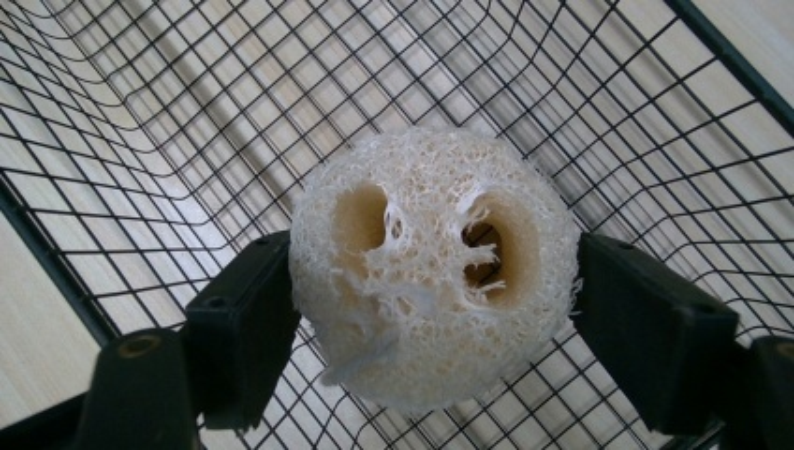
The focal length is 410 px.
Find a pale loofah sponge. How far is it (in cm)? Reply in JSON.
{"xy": [437, 231], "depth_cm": 7.4}
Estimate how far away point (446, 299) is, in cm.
7.2
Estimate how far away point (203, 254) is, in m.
0.171
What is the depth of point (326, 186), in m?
0.079
